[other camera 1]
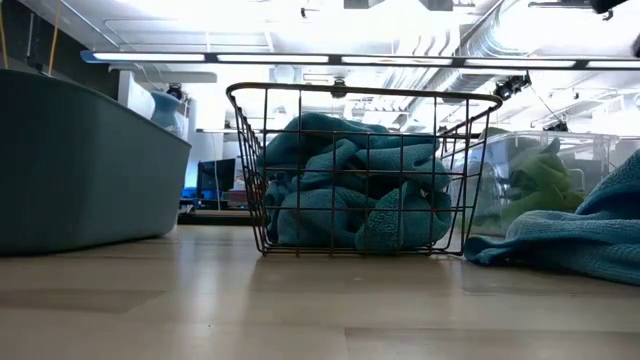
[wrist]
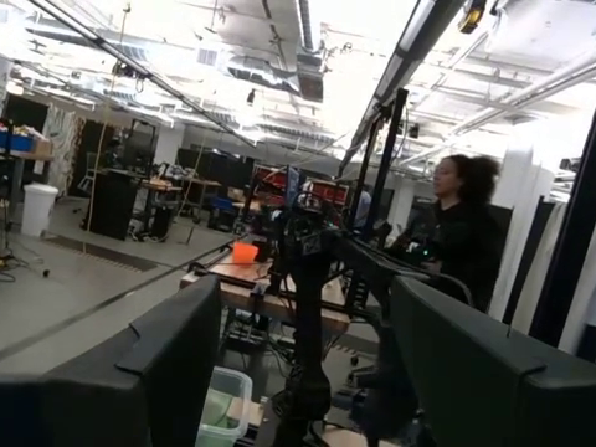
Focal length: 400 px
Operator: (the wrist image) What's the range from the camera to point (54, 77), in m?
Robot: Estimated at 5.49 meters.
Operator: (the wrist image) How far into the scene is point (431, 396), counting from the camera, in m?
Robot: Roughly 0.09 meters.
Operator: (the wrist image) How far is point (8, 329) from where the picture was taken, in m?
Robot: Estimated at 2.67 meters.
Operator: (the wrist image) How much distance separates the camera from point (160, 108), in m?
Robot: 5.87 meters.
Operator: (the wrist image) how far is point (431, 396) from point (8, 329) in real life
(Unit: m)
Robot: approx 3.38 meters
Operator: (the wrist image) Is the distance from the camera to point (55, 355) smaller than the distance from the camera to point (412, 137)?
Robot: Yes
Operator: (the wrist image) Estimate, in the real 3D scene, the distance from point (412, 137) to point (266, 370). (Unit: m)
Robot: Roughly 4.17 meters.
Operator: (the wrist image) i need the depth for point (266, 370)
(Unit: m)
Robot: Point (266, 370) sits about 2.75 meters away.
